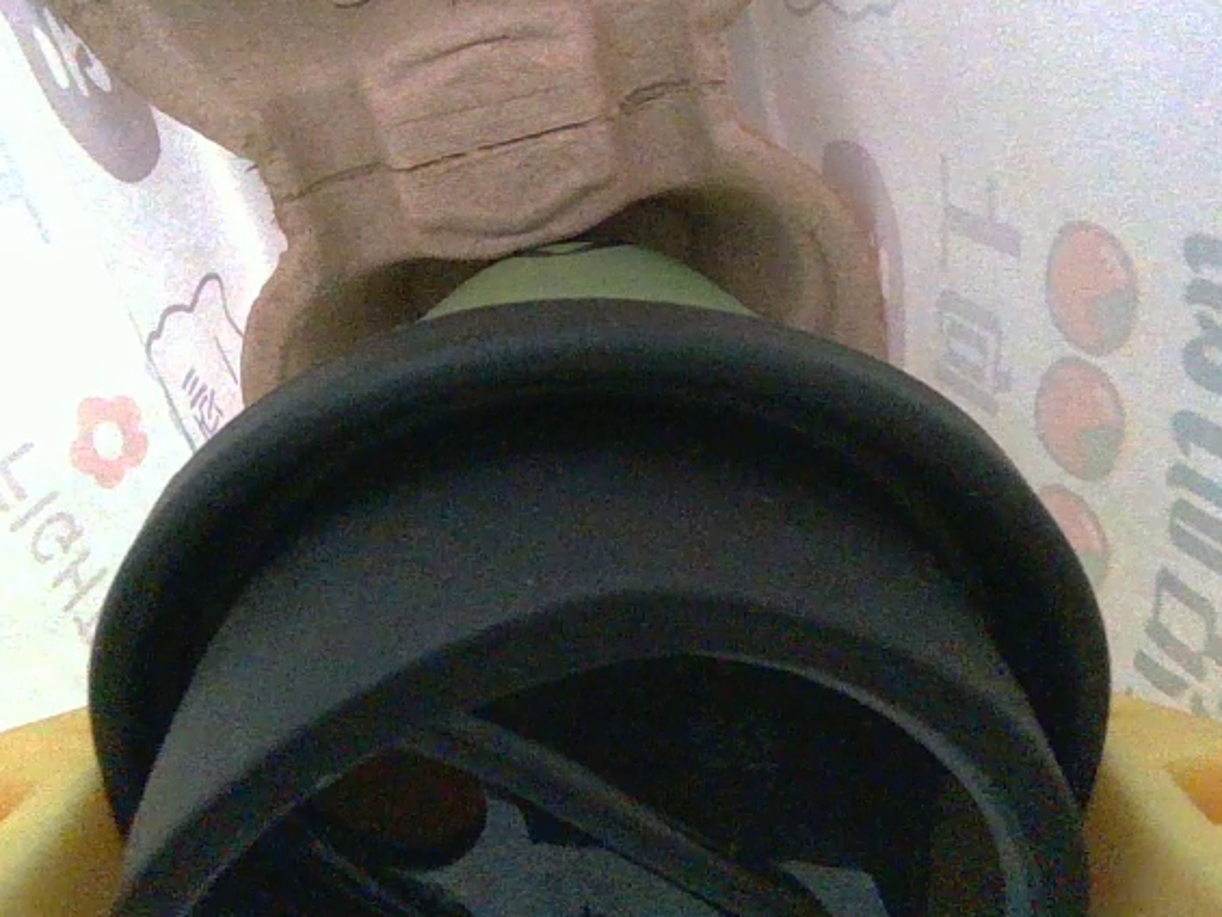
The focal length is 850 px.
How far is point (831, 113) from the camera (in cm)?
16.7
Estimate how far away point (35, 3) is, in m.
0.15
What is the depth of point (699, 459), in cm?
6.2
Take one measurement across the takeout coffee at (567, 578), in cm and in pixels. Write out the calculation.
Actual size ≈ 7.8 cm
Endpoints: (117, 578), (1084, 578)
Apparent size = 1084 − 117 = 967 px
